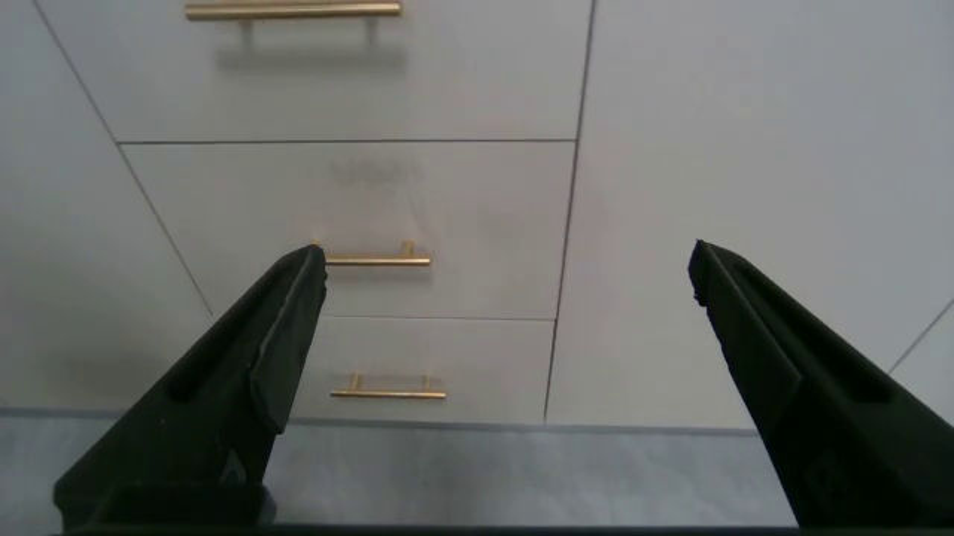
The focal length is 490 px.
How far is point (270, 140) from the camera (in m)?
0.426
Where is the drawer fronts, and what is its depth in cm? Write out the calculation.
Location: (373, 224)
Endpoints: (169, 231), (564, 231)
Apparent span = 564 − 169 = 395 px
Real span ≈ 40.5 cm
Depth = focal length × real span / apparent span = 490 × 40.5 / 395 = 50.2 cm
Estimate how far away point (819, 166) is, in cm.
43.4
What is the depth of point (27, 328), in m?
0.658
